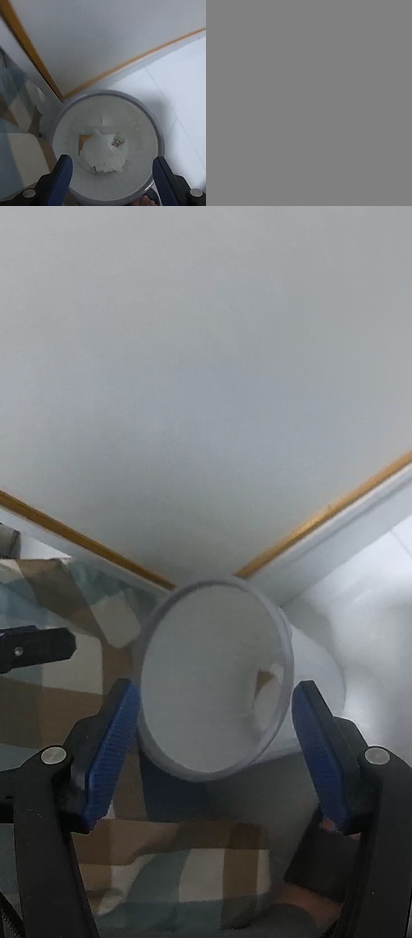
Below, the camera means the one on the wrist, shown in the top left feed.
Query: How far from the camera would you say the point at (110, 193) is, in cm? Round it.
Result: 28cm
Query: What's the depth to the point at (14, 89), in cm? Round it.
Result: 28cm
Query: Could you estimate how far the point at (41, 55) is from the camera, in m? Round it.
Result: 0.21m
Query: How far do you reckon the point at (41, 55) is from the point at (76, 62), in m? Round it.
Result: 0.09m
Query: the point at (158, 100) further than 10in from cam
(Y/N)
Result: Y
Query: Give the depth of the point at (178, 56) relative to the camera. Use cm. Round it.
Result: 58cm
